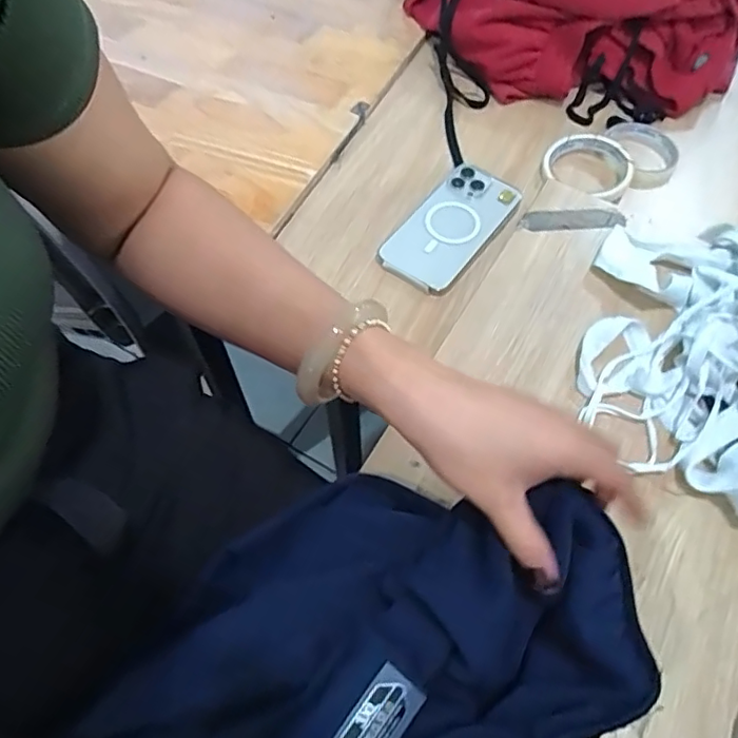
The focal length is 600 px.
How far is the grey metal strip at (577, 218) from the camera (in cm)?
55.9
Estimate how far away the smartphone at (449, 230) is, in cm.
59.2
